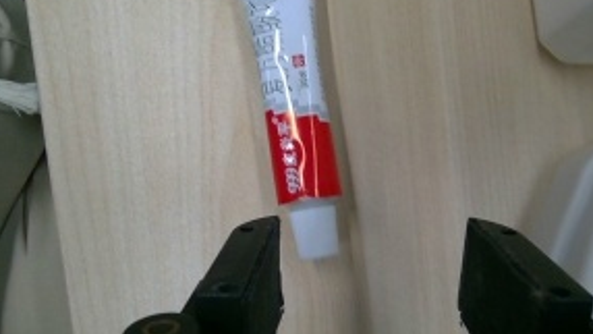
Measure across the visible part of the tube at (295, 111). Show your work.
Actual size ≈ 1.9 cm
Endpoints: (267, 115), (327, 107)
Size in pixels = √((327 − 267)² + (115 − 107)²) = 61 px
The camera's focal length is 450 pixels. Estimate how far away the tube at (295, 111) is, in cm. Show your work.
Distance = focal length × actual size / size in pixels = 450 × 1.9 / 61 = 14.0 cm
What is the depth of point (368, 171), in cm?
15.8
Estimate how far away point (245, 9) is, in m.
0.146
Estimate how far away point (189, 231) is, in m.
0.158
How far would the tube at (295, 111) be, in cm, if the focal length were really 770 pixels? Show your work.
Distance = focal length × actual size / size in pixels = 770 × 1.9 / 61 = 24.0 cm
